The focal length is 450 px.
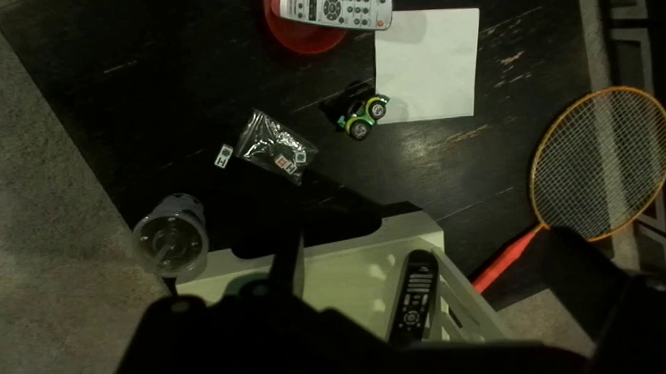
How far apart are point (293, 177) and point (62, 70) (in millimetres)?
352

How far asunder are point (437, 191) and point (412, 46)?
25.3 cm

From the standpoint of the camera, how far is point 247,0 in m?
0.634

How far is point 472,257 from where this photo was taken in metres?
0.854

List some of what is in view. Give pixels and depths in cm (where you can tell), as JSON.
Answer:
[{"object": "clear bag", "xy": [270, 143]}, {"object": "toy car", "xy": [364, 117], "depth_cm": 66.2}, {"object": "red bowl", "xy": [305, 42], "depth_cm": 65.0}, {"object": "racket", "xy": [601, 165], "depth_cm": 83.4}, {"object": "small white tile", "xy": [224, 156], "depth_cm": 69.1}, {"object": "dark table", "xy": [430, 158], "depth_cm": 76.7}]

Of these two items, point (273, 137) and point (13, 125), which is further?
point (13, 125)

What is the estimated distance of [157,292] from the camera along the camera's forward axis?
4.015 feet

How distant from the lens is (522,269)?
0.883 meters

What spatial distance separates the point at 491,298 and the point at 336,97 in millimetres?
518

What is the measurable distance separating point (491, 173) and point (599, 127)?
0.215m

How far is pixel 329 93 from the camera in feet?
2.288

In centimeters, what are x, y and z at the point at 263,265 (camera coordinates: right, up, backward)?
(-10.6, -12.0, -69.2)

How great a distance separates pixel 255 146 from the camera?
2.282ft

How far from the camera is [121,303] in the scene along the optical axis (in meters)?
1.219

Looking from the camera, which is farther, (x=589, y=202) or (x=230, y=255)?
(x=589, y=202)

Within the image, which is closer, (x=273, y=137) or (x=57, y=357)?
(x=273, y=137)

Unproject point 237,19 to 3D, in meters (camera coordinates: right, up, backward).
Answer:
(-0.134, 0.236, -0.641)

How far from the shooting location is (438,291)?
2.305 ft
